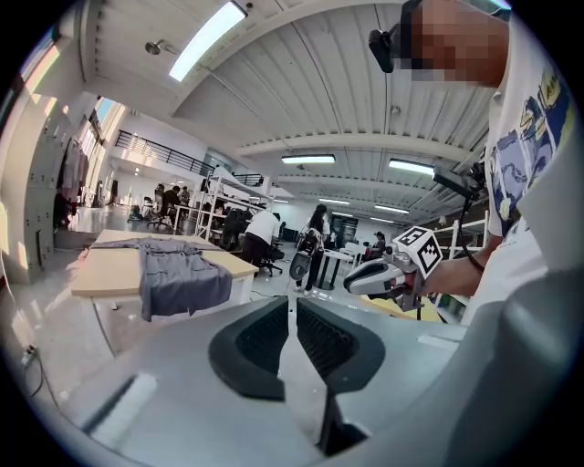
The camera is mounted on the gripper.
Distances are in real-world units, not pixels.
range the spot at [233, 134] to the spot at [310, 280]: 3.58 m
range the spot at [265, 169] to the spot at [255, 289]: 3.73 m
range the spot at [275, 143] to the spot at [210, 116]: 1.48 m
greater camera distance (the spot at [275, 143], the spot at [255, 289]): The spot at [275, 143]
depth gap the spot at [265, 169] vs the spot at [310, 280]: 1.92 m
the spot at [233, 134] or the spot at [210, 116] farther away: The spot at [233, 134]
